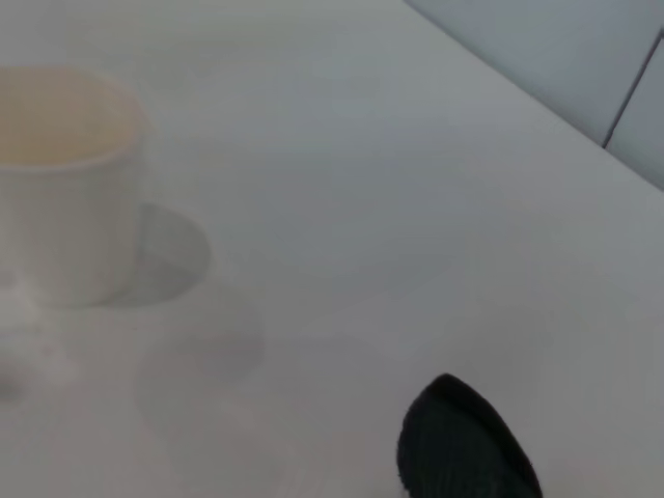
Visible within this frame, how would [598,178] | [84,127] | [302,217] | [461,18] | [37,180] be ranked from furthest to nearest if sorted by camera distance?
[461,18]
[598,178]
[302,217]
[84,127]
[37,180]

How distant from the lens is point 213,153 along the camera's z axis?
367mm

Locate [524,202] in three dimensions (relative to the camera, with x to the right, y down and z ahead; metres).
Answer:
(0.109, -0.028, 0.372)

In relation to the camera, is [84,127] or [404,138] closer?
[84,127]

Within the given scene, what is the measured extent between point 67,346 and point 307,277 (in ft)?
0.360

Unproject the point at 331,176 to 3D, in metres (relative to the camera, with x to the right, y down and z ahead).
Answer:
(-0.004, -0.043, 0.366)

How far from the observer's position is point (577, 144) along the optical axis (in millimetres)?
423

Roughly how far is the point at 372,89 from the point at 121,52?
0.568 ft

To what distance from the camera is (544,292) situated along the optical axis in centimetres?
32.2

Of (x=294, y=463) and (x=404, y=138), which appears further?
(x=404, y=138)

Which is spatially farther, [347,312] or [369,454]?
[347,312]

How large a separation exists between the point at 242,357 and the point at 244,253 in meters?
0.062

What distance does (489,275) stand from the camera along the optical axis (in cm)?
32.5

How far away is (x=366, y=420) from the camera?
0.838 feet

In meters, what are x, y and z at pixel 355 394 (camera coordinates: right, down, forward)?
(0.007, 0.060, 0.263)

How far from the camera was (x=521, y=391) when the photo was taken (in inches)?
10.85

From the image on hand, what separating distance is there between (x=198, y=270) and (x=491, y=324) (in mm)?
142

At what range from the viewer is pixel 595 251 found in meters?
0.351

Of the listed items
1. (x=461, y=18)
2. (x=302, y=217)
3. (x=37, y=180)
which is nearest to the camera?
(x=37, y=180)

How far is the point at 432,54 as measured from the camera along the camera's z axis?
490 millimetres

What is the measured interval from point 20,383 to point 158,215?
10.8 cm

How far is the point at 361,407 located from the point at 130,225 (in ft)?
0.402

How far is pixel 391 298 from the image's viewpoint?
11.99 inches
